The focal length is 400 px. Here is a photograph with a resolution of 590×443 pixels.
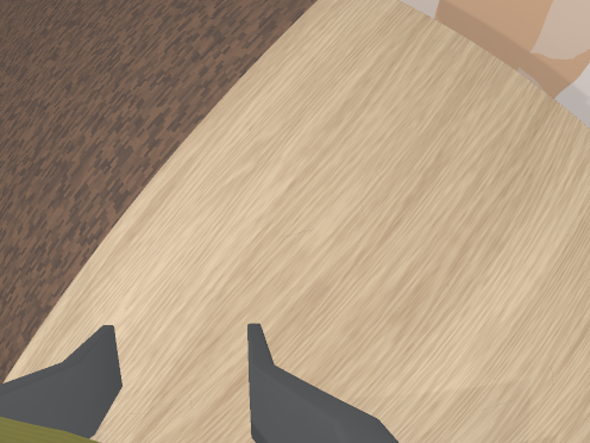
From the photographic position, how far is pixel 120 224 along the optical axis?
0.306m

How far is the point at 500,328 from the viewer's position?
0.243m

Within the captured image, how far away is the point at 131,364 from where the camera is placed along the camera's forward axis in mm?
276

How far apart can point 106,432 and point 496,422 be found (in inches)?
11.82

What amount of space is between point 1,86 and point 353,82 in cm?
222.1

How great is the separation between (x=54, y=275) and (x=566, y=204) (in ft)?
5.141

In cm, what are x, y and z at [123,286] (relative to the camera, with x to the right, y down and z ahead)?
(-13.7, 5.2, 29.3)

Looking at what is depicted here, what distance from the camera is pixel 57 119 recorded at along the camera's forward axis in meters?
1.500

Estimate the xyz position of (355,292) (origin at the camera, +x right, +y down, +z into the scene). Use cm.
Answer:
(4.1, 4.8, 26.5)

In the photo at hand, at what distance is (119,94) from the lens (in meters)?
1.460

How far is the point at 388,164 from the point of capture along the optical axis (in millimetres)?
282

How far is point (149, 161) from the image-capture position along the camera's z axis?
4.444 feet

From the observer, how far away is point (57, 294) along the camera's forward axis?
1.294 metres

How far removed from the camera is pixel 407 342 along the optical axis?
251mm

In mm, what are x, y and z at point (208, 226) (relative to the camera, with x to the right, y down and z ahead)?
(-65, 4, 293)
